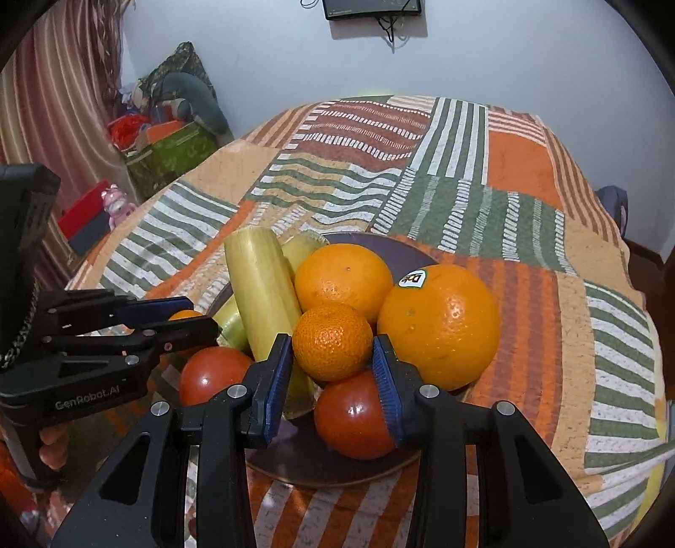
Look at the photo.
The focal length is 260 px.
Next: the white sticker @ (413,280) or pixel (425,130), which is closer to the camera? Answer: I'd say the white sticker @ (413,280).
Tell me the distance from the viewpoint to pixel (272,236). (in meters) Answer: Close to 0.15 meters.
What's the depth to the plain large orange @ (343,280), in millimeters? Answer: 149 millimeters or so.
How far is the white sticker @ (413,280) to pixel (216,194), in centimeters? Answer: Approximately 32 centimeters.
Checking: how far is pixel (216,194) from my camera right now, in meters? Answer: Approximately 0.34 meters.
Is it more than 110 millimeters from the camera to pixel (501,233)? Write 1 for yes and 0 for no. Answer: 1
